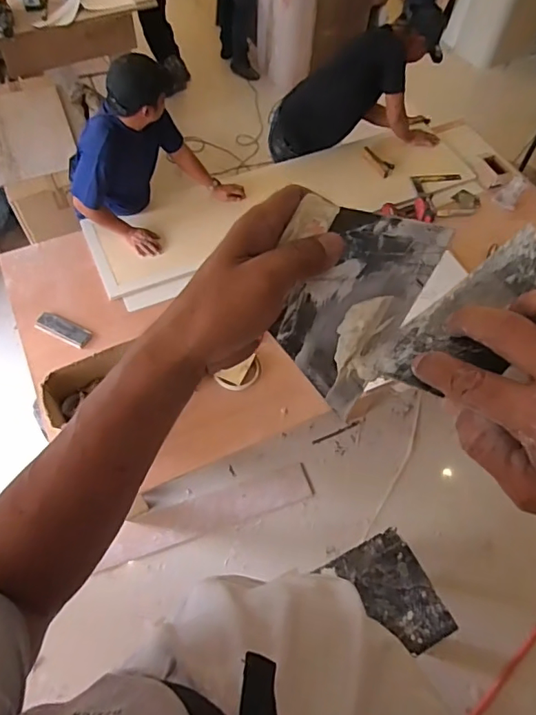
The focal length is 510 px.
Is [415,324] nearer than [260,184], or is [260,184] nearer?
[415,324]

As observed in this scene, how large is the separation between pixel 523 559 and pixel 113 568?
172.9 centimetres

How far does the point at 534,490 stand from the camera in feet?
0.800

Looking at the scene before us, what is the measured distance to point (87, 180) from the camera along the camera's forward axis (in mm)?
1832

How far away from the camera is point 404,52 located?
7.045ft

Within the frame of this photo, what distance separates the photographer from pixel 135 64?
5.421ft

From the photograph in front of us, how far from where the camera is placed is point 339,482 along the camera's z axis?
2439 millimetres

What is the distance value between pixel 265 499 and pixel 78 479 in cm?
216.3

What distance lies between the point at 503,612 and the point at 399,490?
2.025 ft

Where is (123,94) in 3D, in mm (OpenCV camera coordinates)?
(-477, -869, 1678)

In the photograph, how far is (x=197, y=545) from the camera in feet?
7.501

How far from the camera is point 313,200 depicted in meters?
0.327

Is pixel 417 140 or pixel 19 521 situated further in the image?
pixel 417 140

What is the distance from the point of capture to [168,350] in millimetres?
297

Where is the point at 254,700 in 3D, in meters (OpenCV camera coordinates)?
(-0.006, 0.166, 0.245)

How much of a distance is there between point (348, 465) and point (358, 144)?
5.303 ft

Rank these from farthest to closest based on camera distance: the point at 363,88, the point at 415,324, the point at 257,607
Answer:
the point at 363,88, the point at 257,607, the point at 415,324

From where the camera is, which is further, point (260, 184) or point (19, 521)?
point (260, 184)

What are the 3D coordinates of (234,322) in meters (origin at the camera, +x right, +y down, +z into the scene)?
(-0.019, -0.020, 0.287)

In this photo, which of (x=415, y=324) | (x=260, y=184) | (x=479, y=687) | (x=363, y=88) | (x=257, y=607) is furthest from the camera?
(x=260, y=184)

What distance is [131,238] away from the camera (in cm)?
212.7

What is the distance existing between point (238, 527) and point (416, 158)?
2.007 metres

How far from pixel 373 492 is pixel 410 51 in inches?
78.19
